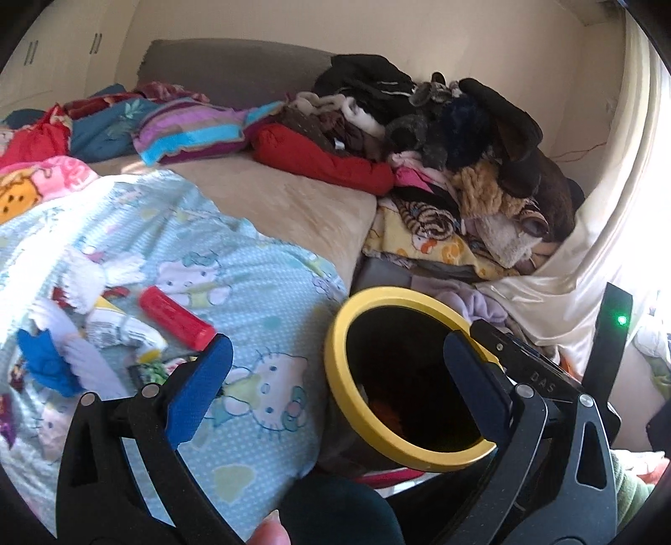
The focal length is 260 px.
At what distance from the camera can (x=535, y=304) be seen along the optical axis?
682 millimetres

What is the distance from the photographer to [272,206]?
0.55 m

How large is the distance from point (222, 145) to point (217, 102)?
92.6 centimetres

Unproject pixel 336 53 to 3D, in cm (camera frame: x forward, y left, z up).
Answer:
(124.4, -1.1, 138.4)

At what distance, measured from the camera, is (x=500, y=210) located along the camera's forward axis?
759 mm

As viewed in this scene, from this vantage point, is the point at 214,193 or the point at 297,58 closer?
the point at 214,193

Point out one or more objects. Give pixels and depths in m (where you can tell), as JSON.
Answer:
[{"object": "crumpled white-yellow wrapper", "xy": [126, 333], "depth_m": 0.168}, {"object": "Hello Kitty blanket", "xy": [260, 293], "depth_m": 0.311}, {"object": "dark snack packet", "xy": [151, 371], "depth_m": 0.163}, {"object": "blue scrap", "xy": [46, 365]}, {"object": "white curtain", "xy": [587, 234]}, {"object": "red tube", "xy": [176, 316], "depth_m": 0.215}]

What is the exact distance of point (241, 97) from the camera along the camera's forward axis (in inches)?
48.89

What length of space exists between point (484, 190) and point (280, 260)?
2.413 ft

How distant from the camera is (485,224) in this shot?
81.0 cm

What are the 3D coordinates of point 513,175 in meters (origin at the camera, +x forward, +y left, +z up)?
(0.662, -0.584, 0.303)

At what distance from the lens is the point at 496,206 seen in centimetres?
74.4

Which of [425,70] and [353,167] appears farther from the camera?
[425,70]

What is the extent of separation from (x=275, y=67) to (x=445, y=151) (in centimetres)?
116.4

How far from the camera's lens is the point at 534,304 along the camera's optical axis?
0.68 meters

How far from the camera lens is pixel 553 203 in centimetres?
70.5

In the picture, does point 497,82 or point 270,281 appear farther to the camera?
point 497,82

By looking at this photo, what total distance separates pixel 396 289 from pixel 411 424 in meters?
0.24
